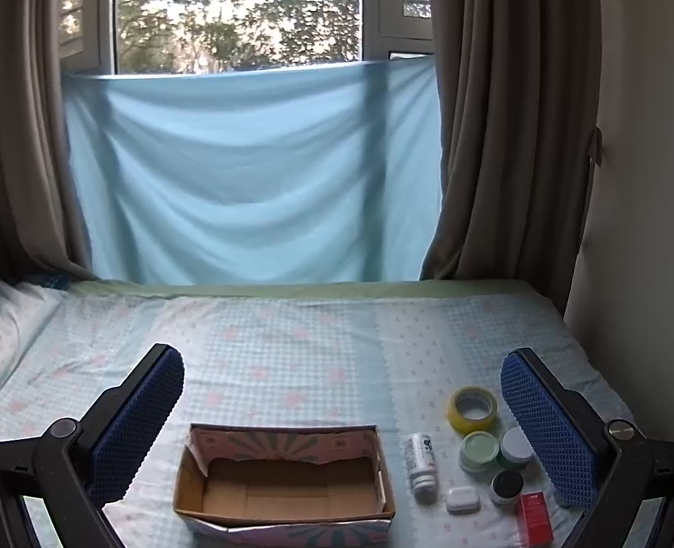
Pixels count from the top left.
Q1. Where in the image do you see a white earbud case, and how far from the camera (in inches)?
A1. (x=462, y=499), 21 inches

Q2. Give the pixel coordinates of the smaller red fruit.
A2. This image doesn't seem to have a smaller red fruit in it.

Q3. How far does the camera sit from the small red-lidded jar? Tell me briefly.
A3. This image doesn't seem to have a small red-lidded jar in it.

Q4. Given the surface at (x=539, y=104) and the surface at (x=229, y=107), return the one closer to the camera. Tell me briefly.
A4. Looks like the surface at (x=539, y=104).

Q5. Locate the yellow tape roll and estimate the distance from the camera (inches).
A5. (x=472, y=409), 28 inches

